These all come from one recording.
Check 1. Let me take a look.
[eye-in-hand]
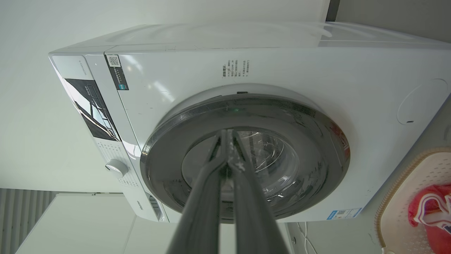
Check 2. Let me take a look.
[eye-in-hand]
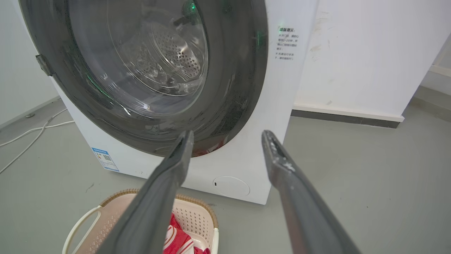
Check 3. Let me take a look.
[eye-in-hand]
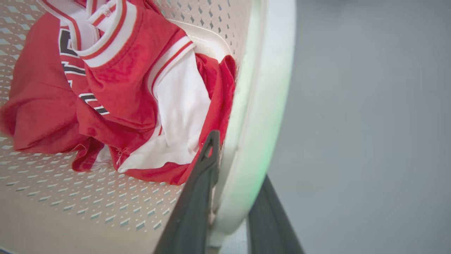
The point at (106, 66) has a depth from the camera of 16.7 centimetres.
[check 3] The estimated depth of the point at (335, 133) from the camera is 24.7 centimetres.
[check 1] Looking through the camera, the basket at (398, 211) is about 40.3 centimetres away.
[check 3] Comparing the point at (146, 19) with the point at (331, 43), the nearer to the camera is the point at (146, 19).
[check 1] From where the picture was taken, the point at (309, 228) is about 109.8 centimetres away.
